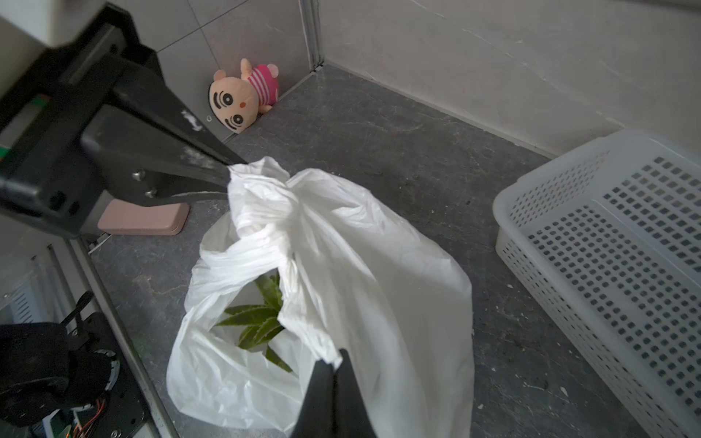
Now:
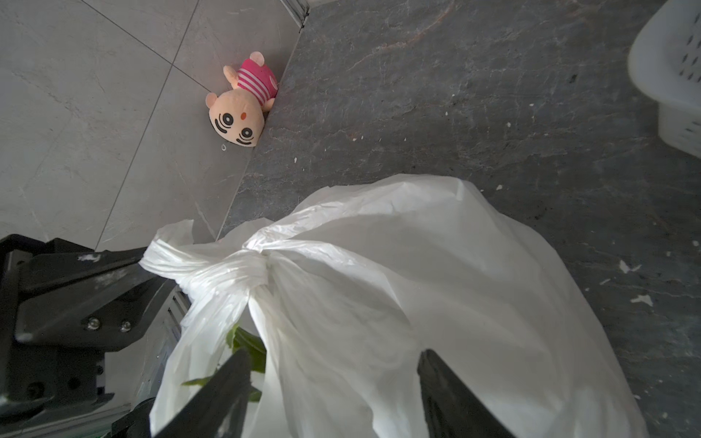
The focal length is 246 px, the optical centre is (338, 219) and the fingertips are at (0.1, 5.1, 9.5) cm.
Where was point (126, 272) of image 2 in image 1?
[213, 166]
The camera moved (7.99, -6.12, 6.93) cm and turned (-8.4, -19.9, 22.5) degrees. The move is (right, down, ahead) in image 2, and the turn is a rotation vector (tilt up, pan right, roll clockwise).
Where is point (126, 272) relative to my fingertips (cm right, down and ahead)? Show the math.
Same point in image 1: (213, 166)
Lens distortion: small
With the camera's turn undone = (213, 166) rotated by (8.4, 19.9, -22.5) degrees = (288, 168)
Disparity in x = 288 - 126 = 162 px
Pixels from centre = 288 - 338 = -50 px
Depth = (focal length * move right - pixels from centre * move ahead) / disparity = (246 * 7.99 - (-50) * 6.93) / 162 = (1965.54 - (-346.5)) / 162 = 2312.04 / 162 = 14.3 cm
Right of the camera ~ -12.3 cm
Down from the camera ~ 2.9 cm
Offset = (right, down, depth) - fingertips = (-12.3, 2.9, 14.3) - (0.1, 5.1, 9.5) = (-12.4, -2.2, 4.8) cm
If I closed now, would that point be between the fingertips? no
